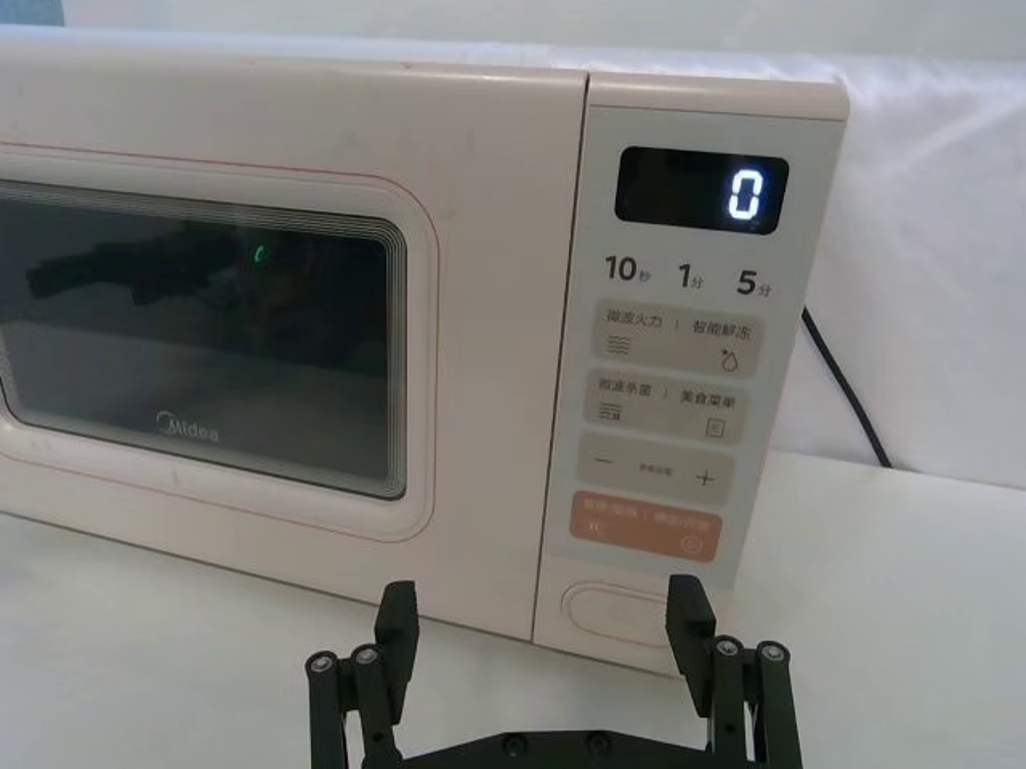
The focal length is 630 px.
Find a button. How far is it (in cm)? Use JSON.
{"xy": [619, 609], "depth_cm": 27.2}
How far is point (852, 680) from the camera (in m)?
0.30
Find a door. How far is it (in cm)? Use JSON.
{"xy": [191, 329], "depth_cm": 28.5}
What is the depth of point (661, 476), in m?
0.24
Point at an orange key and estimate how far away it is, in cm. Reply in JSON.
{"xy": [646, 523], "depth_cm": 25.4}
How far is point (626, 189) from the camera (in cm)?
21.1
